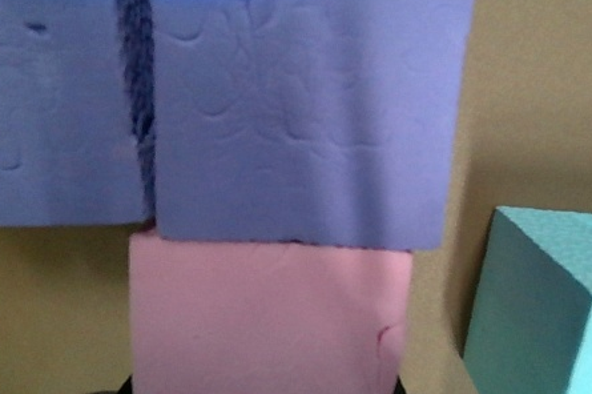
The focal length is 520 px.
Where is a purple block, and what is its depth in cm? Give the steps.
Position in the image: (309, 61)
Edges: (155, 84), (457, 98)
Size in the image = √((457 - 155)² + (98 - 84)²) = 302 px
Physical size ≈ 5.7 cm
Depth = focal length · physical size / size in the image = 520 · 5.7 / 302 = 9.8 cm
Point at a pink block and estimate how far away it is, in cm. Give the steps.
Position in the image: (268, 345)
Edges: (135, 361), (395, 382)
Size in the image = √((395 - 135)² + (382 - 361)²) = 261 px
Physical size ≈ 5.8 cm
Depth = focal length · physical size / size in the image = 520 · 5.8 / 261 = 11.6 cm
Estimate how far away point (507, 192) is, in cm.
16.6
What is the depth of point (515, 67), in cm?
15.4
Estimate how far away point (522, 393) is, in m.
0.139
